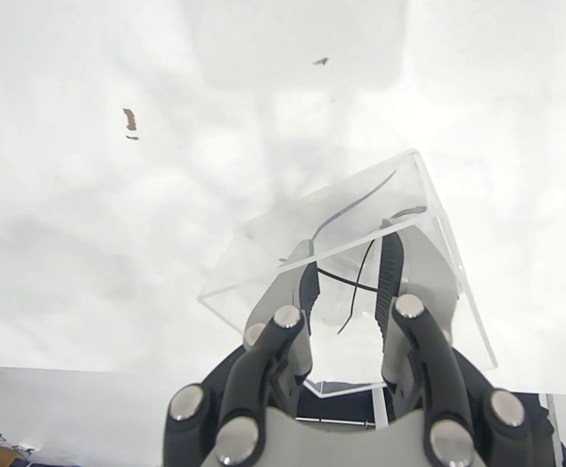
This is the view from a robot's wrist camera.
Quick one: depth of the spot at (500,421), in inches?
Maybe 2.0in.

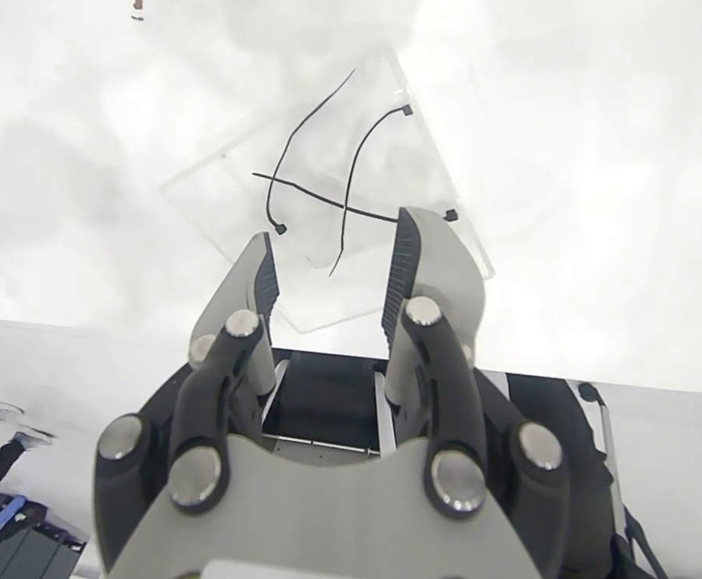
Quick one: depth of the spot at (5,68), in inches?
Maybe 5.0in.

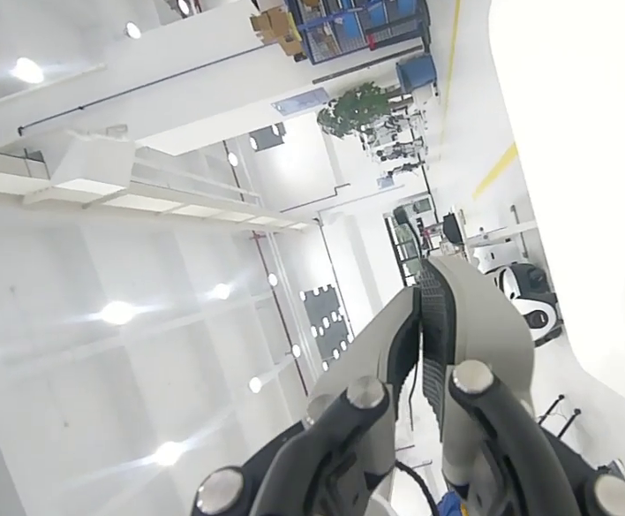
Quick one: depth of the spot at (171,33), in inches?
Maybe 207.7in.

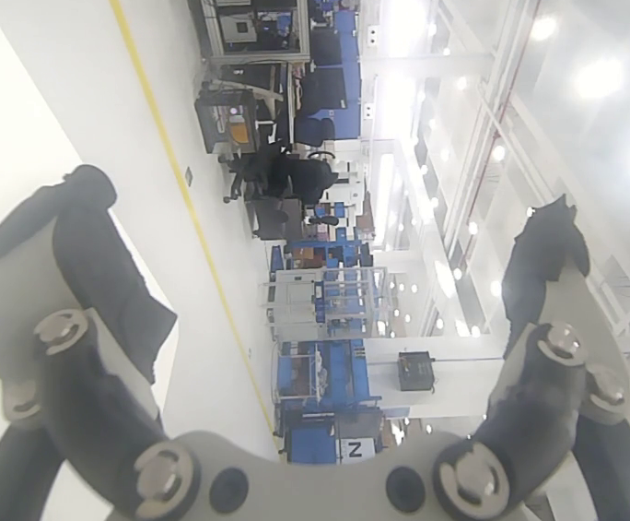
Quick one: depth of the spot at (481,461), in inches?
Maybe 2.7in.

